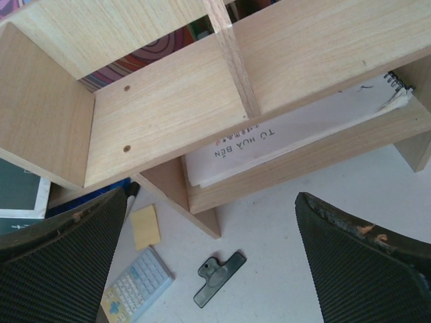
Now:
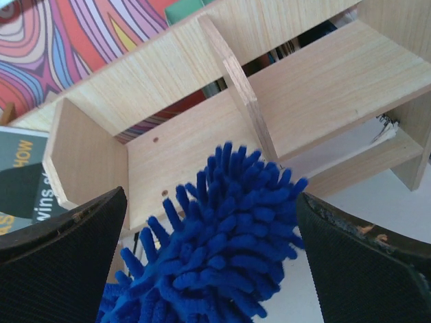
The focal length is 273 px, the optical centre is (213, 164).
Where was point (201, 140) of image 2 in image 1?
[176, 91]
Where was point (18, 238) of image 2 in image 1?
on the gripper
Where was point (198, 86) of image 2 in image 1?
[178, 24]
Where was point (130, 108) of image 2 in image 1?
[95, 46]
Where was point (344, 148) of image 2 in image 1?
[345, 115]
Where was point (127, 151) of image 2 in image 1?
[95, 101]
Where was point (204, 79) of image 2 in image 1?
[184, 16]
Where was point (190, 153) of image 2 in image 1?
[162, 105]
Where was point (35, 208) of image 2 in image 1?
out of view
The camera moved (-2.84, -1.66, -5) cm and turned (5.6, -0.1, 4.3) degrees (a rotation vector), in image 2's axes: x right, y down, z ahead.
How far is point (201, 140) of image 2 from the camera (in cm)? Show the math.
Match in image 1: (176, 91)
Lens distortion: small
Corrected for the turn = (176, 91) rotated by (-5.6, 0.1, -4.3) degrees = (173, 122)
Parallax in x = 173 - 201 = -28 px
Pixels from centre = 173 - 213 = -40 px
Depth = (focal length * move right - pixels from centre * move ahead) / parallax = (273 * (-2.84) - (-40) * (-5)) / (-28) = (-775.32 - 200) / (-28) = -975.32 / (-28) = 34.8 cm
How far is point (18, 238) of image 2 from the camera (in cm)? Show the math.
Match in image 1: it moves with the camera, so can't triangulate
Estimated depth ~ 7.9 cm
